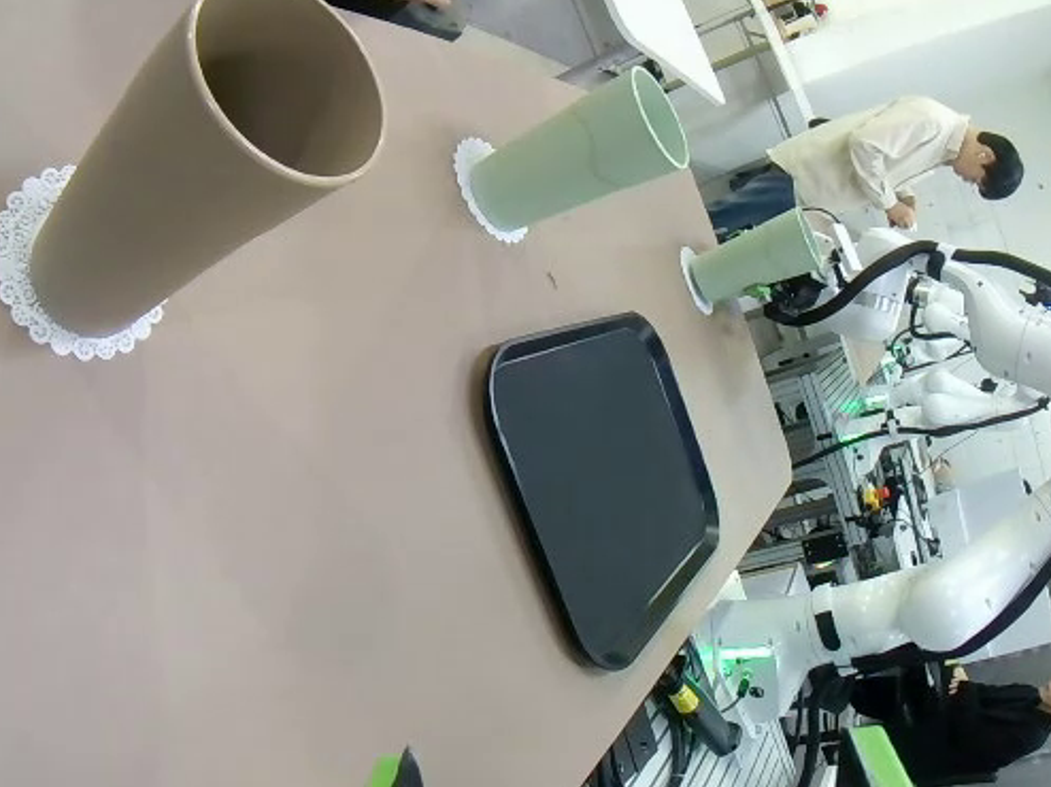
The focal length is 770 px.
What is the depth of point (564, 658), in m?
0.539
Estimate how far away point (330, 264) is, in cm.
41.7
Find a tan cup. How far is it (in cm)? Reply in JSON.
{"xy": [203, 149], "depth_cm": 18.3}
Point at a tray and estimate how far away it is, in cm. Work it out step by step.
Location: (605, 475)
Endpoints: (555, 331), (659, 628)
Apparent span = √((659 − 555)² + (628 − 331)²) = 315 px
Physical span ≈ 26.3 cm
Distance = focal length × physical span ÷ apparent span = 770 × 26.3 ÷ 315 = 64.3 cm
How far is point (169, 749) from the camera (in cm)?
26.6
